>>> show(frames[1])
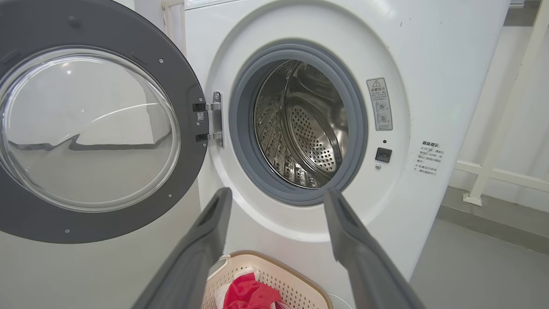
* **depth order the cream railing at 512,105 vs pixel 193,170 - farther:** cream railing at 512,105
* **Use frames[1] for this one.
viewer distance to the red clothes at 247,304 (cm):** 46
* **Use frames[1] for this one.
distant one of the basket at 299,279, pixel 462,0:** basket at 299,279
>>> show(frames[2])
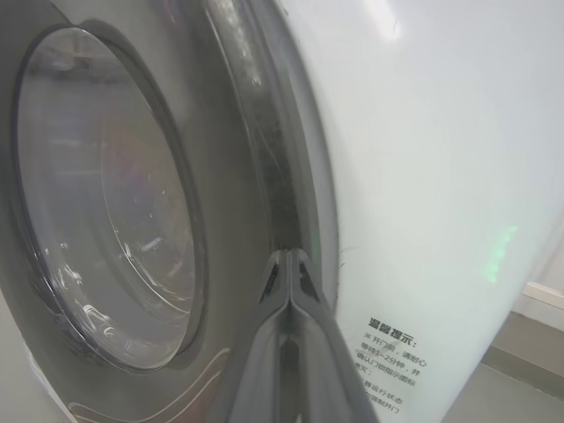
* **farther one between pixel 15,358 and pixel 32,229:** pixel 15,358
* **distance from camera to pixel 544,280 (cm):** 74
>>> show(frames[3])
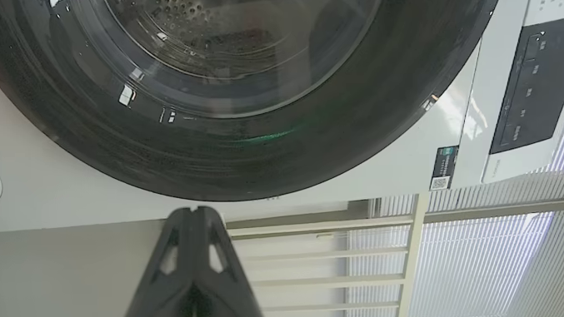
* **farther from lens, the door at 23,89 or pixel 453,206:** pixel 453,206
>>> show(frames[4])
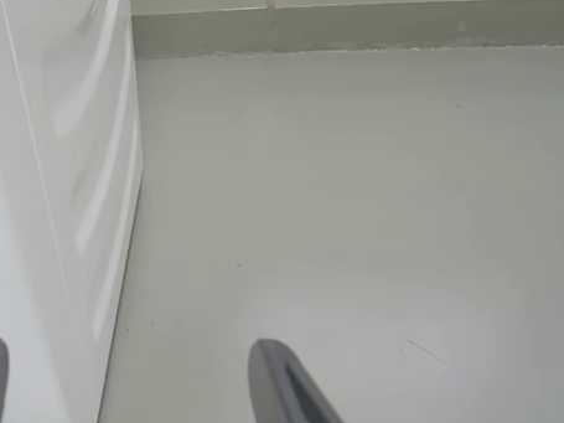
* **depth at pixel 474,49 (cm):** 97
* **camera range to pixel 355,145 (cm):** 78
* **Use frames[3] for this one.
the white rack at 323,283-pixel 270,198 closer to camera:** pixel 270,198
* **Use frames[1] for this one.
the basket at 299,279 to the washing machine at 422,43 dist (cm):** 50
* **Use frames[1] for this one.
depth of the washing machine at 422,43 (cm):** 29
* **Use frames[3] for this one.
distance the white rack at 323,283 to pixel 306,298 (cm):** 16
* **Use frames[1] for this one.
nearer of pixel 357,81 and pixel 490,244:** pixel 357,81
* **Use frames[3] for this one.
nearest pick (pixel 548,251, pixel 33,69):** pixel 33,69
